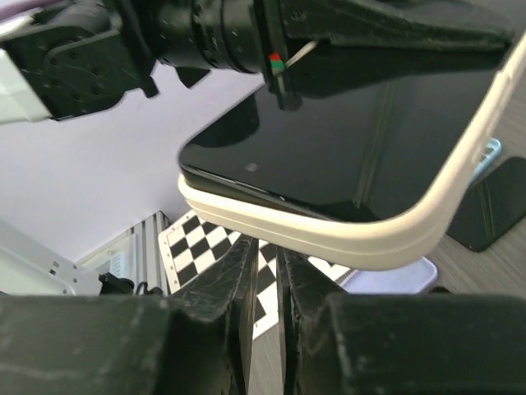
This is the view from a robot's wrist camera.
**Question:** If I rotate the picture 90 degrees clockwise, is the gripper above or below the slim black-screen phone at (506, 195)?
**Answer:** Above

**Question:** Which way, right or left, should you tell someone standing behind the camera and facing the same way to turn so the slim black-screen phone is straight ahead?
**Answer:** Right

